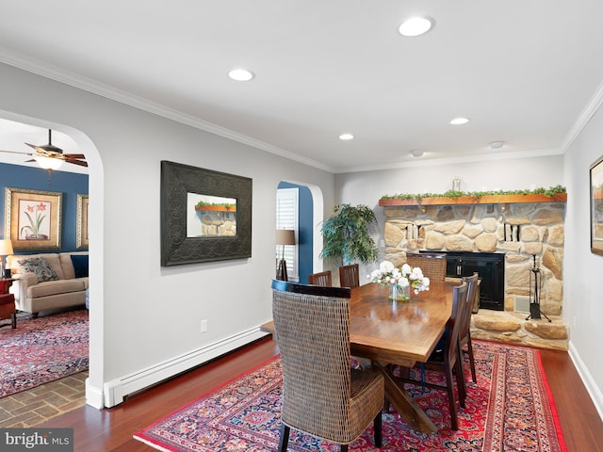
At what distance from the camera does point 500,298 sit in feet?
15.7

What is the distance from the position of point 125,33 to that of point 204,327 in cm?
257

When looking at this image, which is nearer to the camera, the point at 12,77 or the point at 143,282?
the point at 12,77

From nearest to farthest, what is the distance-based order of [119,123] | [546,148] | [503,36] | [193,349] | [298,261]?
[503,36] → [119,123] → [193,349] → [546,148] → [298,261]

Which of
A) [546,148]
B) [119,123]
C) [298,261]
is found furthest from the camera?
[298,261]

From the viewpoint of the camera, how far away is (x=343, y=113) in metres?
3.18

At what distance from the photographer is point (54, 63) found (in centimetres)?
227

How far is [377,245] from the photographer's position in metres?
5.65

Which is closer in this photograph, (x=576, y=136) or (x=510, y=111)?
(x=510, y=111)

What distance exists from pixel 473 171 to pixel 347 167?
1833mm

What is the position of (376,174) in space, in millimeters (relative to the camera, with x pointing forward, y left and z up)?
(5684, -1159, 794)

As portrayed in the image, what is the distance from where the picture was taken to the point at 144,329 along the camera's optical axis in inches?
117

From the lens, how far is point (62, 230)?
6.40m

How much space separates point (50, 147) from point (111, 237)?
2011 millimetres

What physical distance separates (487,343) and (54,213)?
687 centimetres

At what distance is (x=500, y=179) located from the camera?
4828mm

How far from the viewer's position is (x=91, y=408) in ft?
8.73

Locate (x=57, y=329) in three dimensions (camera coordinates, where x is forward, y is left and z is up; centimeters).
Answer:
(473, 315, -133)

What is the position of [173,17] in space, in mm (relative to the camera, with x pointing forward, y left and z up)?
(1749, 608, 994)

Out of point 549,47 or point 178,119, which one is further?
point 178,119

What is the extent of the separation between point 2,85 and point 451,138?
387 centimetres

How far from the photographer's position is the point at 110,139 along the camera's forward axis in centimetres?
272

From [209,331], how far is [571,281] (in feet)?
12.8
